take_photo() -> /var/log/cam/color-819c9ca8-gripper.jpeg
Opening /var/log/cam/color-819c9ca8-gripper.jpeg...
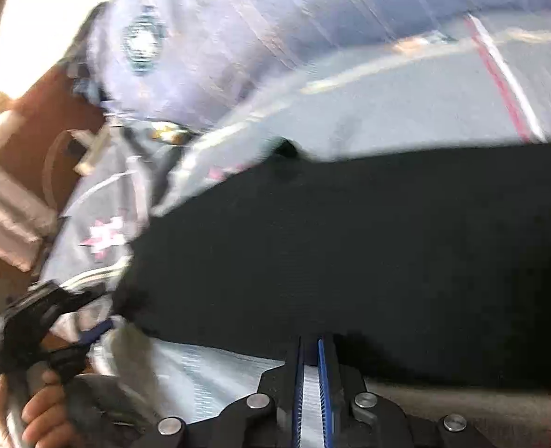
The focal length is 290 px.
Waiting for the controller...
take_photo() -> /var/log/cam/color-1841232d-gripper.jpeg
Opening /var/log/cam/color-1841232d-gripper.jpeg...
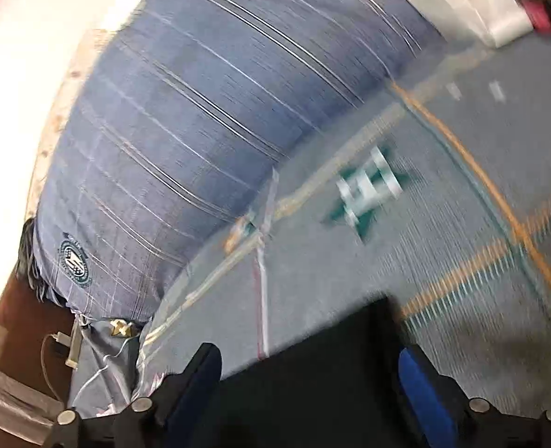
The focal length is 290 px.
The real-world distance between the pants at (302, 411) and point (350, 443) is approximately 4.7 cm.
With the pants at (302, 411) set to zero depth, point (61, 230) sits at 43.7 cm.
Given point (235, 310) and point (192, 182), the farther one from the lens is point (192, 182).
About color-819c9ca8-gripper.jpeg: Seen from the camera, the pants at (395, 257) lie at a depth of 12.6 cm.
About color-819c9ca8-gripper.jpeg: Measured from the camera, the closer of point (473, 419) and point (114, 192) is point (473, 419).
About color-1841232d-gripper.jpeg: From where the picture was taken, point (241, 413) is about 22.1 cm away.
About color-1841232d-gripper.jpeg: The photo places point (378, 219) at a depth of 22.6 cm.
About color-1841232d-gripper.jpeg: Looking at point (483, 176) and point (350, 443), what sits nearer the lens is point (350, 443).
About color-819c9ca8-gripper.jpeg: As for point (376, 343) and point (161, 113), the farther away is point (161, 113).
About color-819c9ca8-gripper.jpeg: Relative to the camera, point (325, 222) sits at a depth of 16.8 cm.
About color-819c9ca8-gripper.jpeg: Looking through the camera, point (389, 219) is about 14.1 cm away.
